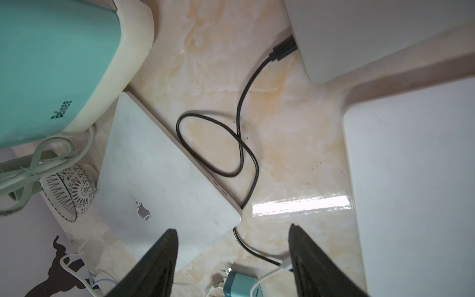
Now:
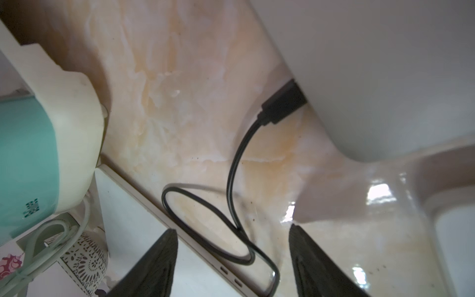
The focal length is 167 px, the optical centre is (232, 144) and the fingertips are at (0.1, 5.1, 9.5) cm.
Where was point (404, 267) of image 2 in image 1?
[330, 161]
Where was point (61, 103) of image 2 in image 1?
[132, 23]
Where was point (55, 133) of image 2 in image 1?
[119, 44]
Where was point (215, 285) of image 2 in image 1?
[206, 194]
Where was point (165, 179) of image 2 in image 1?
[184, 106]
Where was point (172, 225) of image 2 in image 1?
[181, 147]
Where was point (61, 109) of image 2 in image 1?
[130, 27]
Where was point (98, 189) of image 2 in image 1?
[116, 113]
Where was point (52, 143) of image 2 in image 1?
[114, 51]
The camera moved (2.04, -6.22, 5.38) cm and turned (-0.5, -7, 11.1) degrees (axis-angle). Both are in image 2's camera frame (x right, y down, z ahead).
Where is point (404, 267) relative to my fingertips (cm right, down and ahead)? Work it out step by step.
Match in image 1: (330, 161)
Lens distortion: small
With the camera's turn undone = (330, 161) rotated by (0.5, 7, -11.1) degrees = (361, 138)
Disparity in y = 138 - 267 = -129 px
Pixels from centre = 138 - 144 = -6 px
Depth = (focal length * move down - pixels from centre * move ahead) / disparity = (167 * (-6.22) - (-6) * 5.38) / (-129) = (-1038.74 - (-32.28)) / (-129) = -1006.46 / (-129) = 7.8 cm
Right of the camera ≈ 8.1 cm
Down from the camera ≈ 5.4 cm
Offset = (right, down, depth) - fingertips = (8.1, 5.4, 7.8) - (0.1, 5.1, 9.5) = (8.0, 0.3, -1.7) cm
Between the fingers? no
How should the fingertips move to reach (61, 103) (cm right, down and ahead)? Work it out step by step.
Match in image 1: (132, 23)
Lens distortion: small
With the camera's turn undone = (132, 23) rotated by (0.5, 7, -11.1) degrees = (138, 48)
Disparity in x = 138 - 61 = 77 px
Pixels from centre = 138 - 232 = -94 px
Depth = (focal length * move right - pixels from centre * move ahead) / disparity = (167 * 2.04 - (-94) * 5.38) / 77 = (340.68 - (-505.72)) / 77 = 846.4 / 77 = 11.0 cm
Right of the camera ≈ -11.3 cm
Down from the camera ≈ -2.5 cm
Offset = (right, down, depth) - fingertips = (-11.3, -2.5, 11.0) - (0.1, 5.1, 9.5) = (-11.4, -7.6, 1.5) cm
Between the fingers? no
